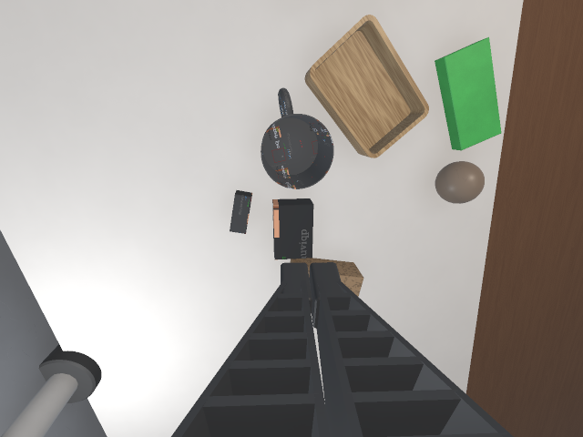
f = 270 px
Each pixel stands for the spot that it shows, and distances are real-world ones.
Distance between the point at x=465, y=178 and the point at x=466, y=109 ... 3.5 inches
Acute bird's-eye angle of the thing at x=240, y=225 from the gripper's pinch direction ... 79 degrees
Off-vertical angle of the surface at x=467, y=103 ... 90 degrees
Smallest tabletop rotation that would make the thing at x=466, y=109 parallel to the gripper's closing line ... 66 degrees
